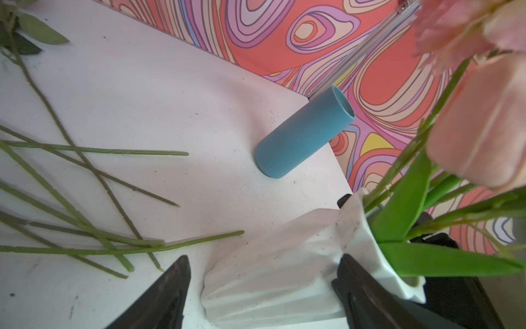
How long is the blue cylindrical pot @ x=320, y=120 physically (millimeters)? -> 221 mm end to end.
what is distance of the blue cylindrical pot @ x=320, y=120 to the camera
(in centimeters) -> Roughly 32.8 cm.
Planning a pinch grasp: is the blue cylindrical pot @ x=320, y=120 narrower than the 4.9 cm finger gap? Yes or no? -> No.
